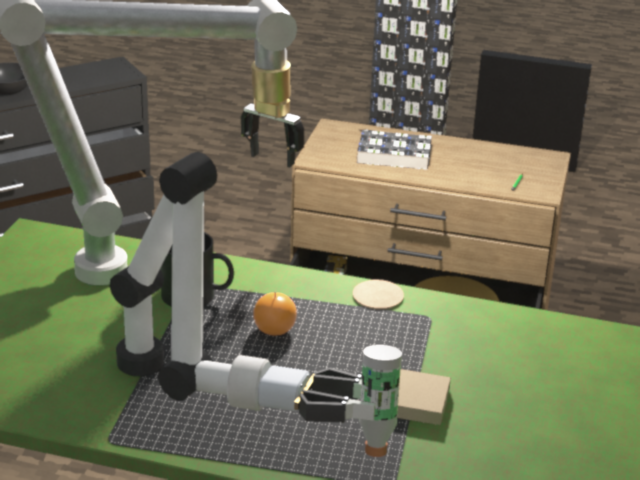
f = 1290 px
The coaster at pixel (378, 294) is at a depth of 7.1 ft.
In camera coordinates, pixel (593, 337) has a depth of 6.9 ft.
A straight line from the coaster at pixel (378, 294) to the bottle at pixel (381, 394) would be 1.6 ft long.
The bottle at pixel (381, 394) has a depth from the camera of 5.6 ft.
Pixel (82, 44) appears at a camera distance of 17.0 ft.
